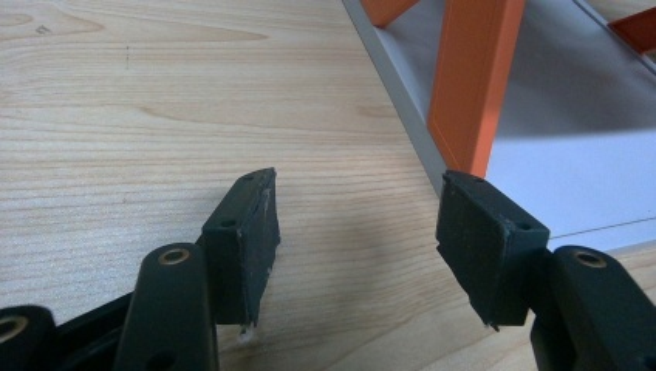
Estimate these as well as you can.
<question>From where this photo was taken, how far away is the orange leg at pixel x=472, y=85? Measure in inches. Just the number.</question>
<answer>4.7</answer>
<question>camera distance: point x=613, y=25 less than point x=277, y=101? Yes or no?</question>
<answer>no</answer>
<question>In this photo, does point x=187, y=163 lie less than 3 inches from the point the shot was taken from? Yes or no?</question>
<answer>no</answer>
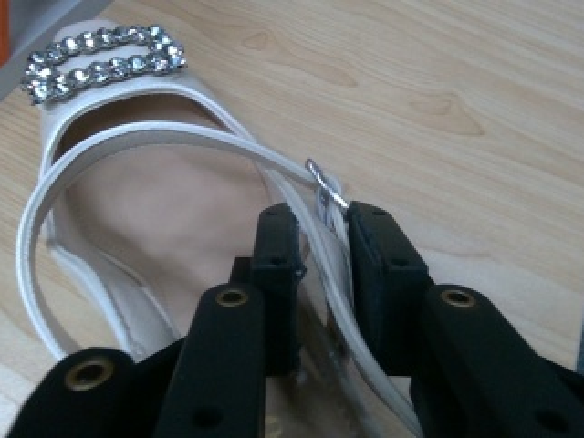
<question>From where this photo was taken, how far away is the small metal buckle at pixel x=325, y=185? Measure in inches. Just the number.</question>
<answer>5.1</answer>
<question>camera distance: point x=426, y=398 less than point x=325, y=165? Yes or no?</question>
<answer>yes</answer>
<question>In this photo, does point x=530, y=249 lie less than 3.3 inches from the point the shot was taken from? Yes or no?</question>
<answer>no</answer>
